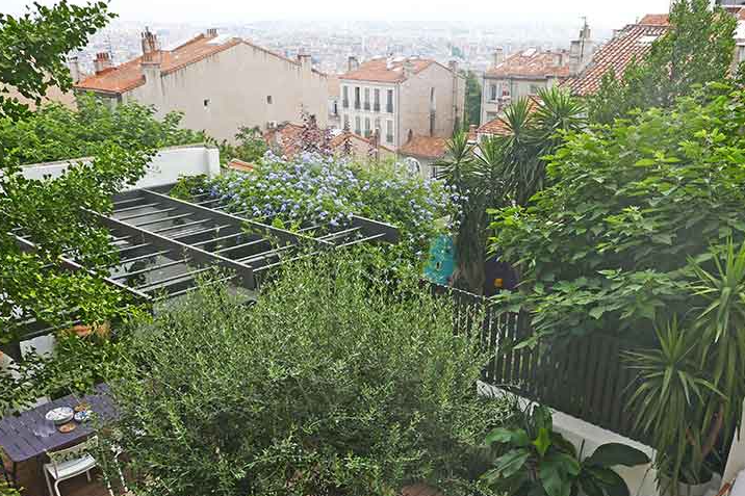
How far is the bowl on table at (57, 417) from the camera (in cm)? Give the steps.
Edge pixels: (45, 419), (74, 411)
True size ~ 24.8 cm
Size in pixels = sqrt((74 - 45)**2 + (419 - 411)**2) = 30 px
Focal length ~ 610 px
Distance from the camera = focal length * true size / size in pixels = 610 * 24.8 / 30 = 504.3 cm
